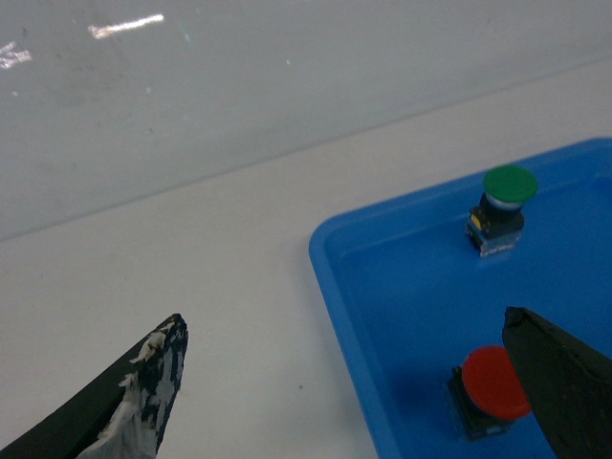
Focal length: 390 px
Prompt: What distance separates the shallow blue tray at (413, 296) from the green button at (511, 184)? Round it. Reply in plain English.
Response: It comes to 12 centimeters.

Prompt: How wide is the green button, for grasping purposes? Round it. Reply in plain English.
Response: That'd be about 4 centimeters.

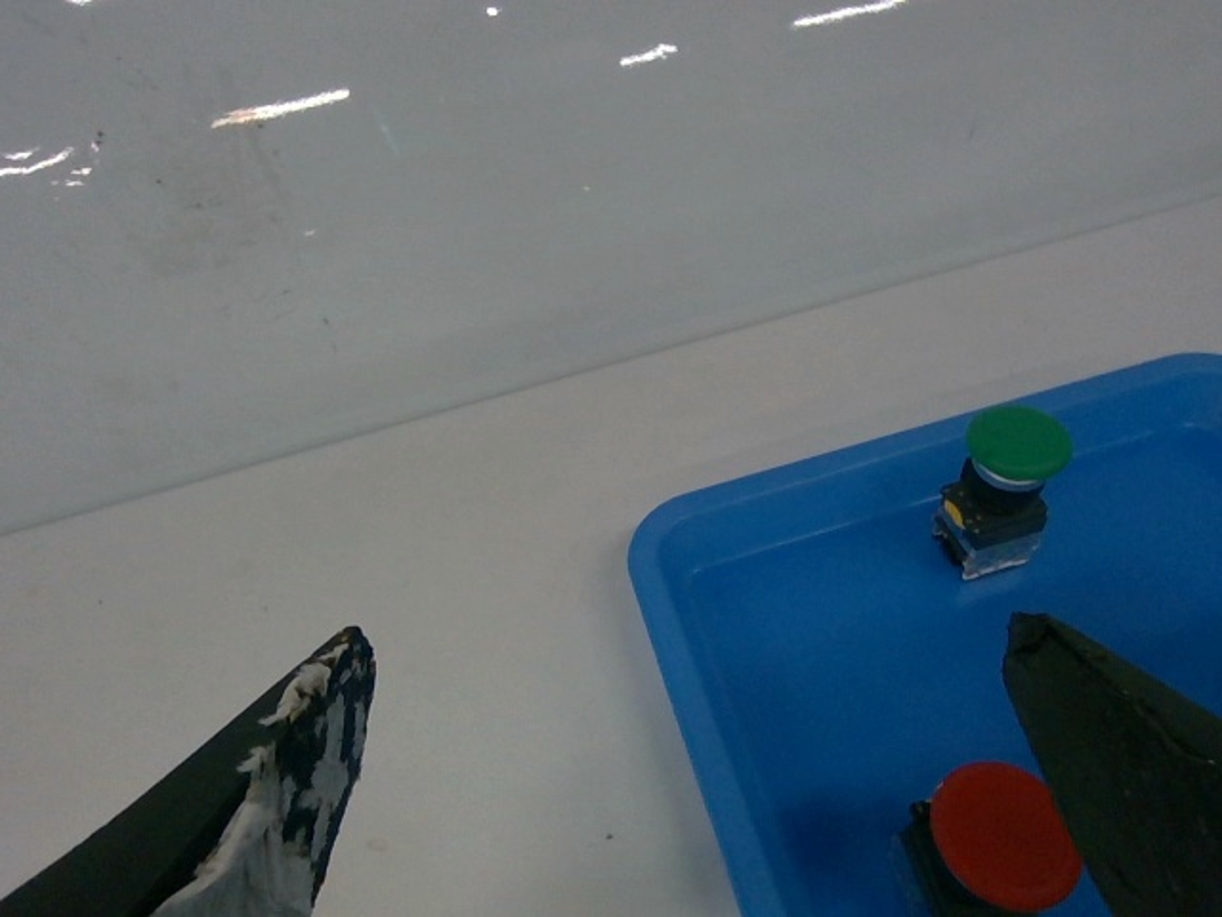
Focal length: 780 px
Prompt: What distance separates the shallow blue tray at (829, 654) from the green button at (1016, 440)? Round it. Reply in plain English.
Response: It comes to 12 centimeters.

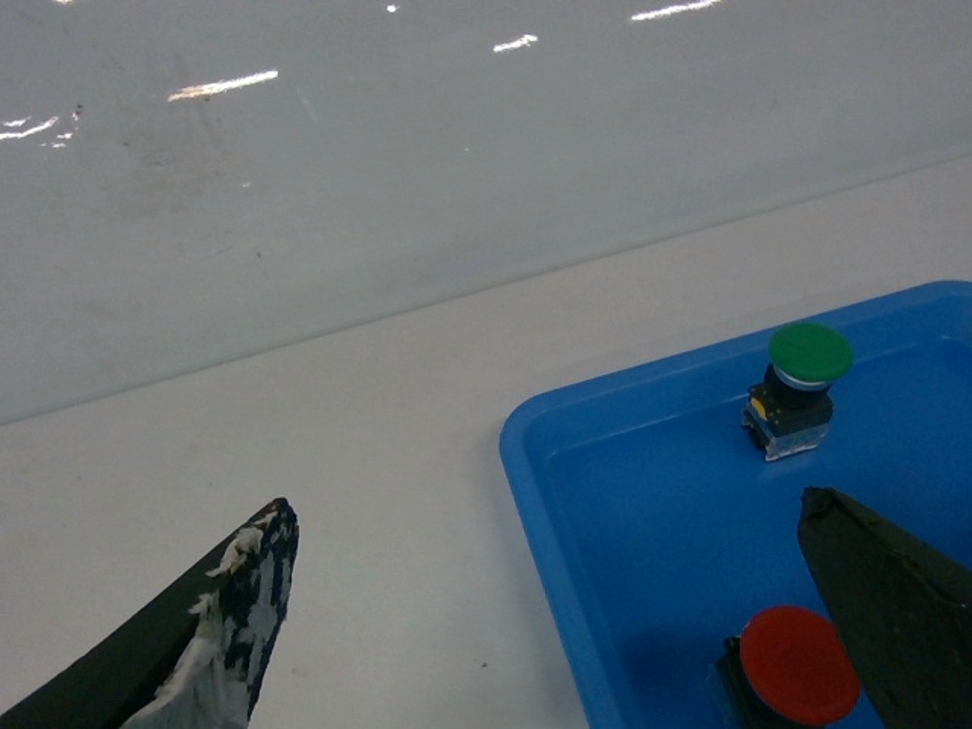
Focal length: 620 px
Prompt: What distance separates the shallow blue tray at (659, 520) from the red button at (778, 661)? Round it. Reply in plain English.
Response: It comes to 13 centimeters.

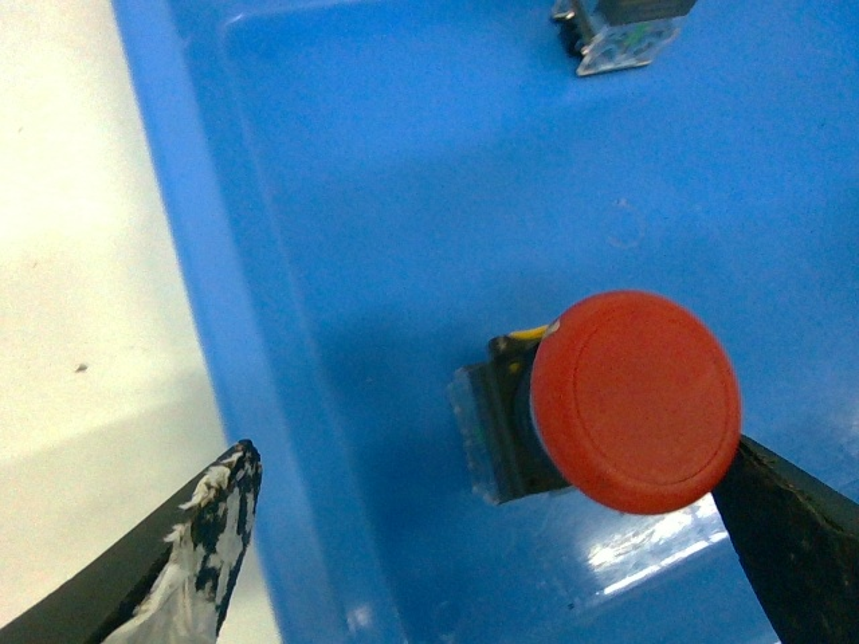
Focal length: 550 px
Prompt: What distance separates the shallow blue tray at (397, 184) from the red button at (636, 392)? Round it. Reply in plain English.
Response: It comes to 11 centimeters.

